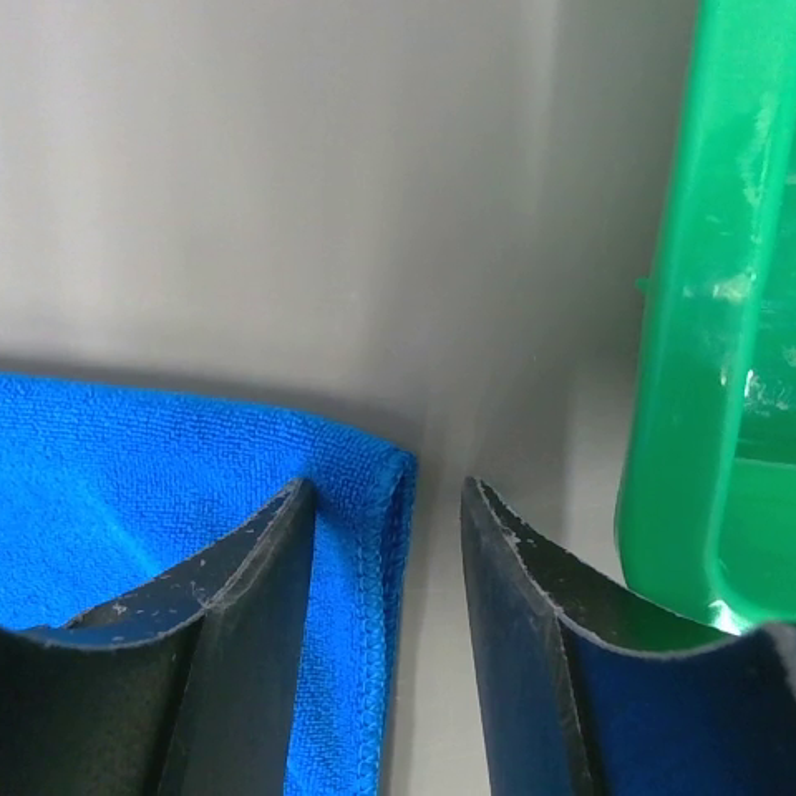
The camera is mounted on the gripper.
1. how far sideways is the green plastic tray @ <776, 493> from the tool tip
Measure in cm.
About 7.4 cm right, I think.
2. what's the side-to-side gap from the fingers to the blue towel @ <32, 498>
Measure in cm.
9.5 cm left or so.
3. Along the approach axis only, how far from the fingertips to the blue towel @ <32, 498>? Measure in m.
About 0.011 m, forward only.
